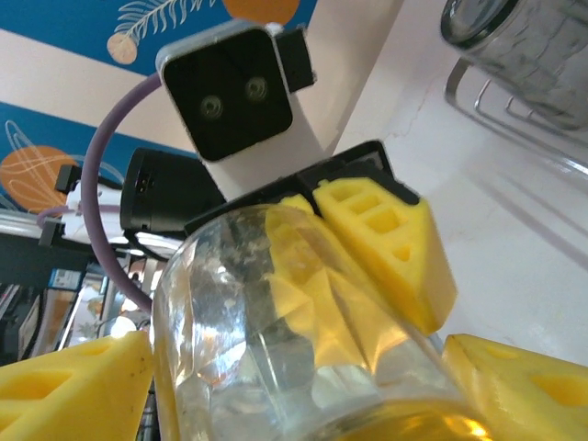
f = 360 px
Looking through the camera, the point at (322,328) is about 6.6 centimeters away.
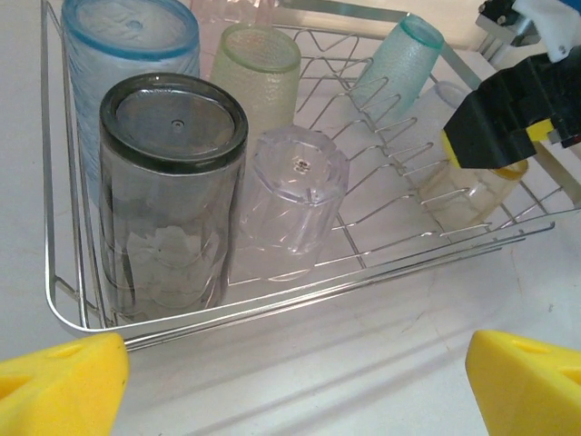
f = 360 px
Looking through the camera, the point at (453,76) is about 62.8 centimeters away.
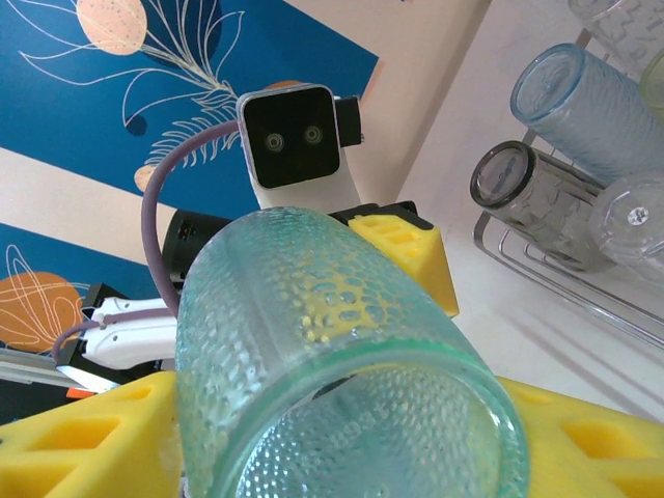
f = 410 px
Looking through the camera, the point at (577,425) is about 7.0 centimeters away.
